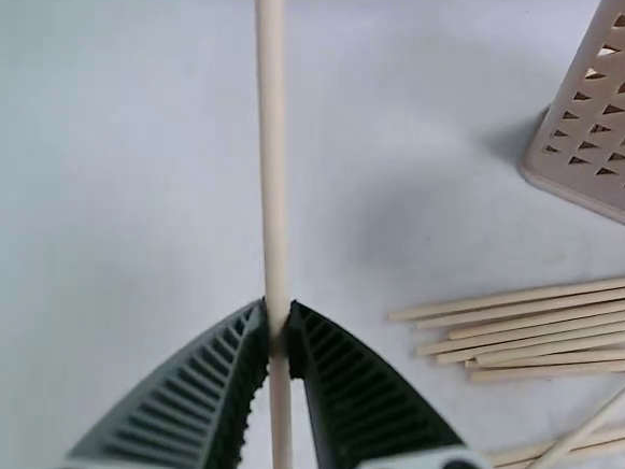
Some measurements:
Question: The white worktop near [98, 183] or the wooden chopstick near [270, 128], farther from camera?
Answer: It would be the white worktop.

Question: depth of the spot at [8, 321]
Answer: 31.9 cm.

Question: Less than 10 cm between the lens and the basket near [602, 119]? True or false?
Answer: false

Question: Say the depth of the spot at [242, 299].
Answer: The camera is 30.4 cm from the spot at [242, 299].

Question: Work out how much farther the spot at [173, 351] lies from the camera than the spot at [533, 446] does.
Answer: It's 4.4 cm deeper.

